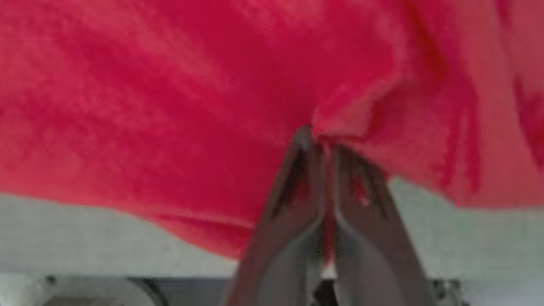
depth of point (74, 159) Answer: 13.1 centimeters
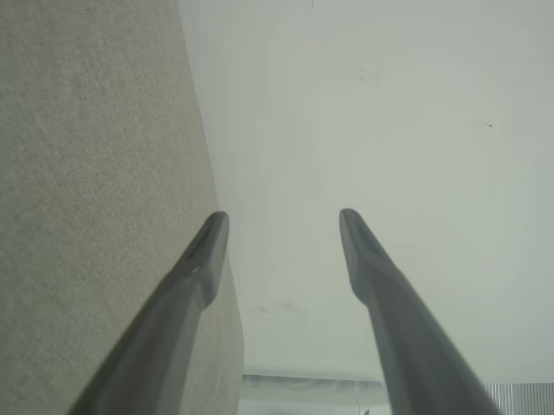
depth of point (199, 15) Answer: 47.0 centimeters
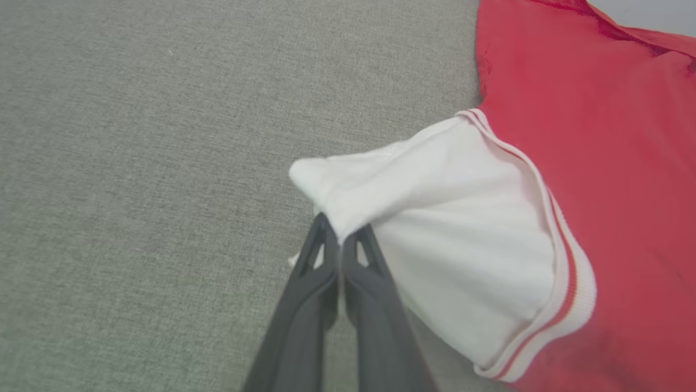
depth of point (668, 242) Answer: 21.0 centimeters
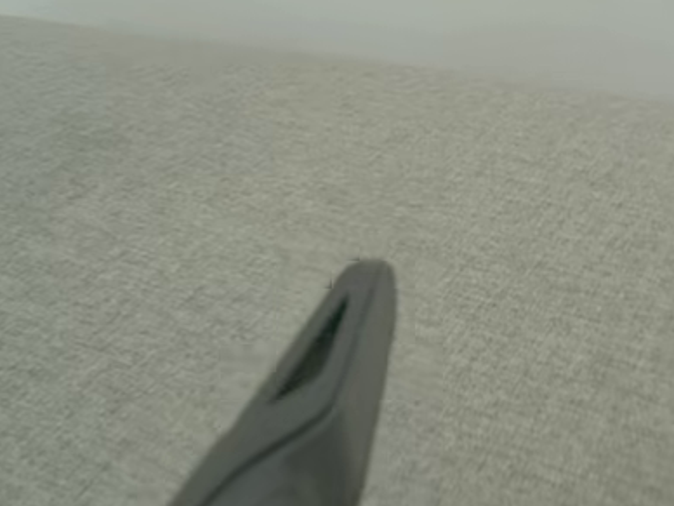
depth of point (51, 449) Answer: 19.8 centimeters
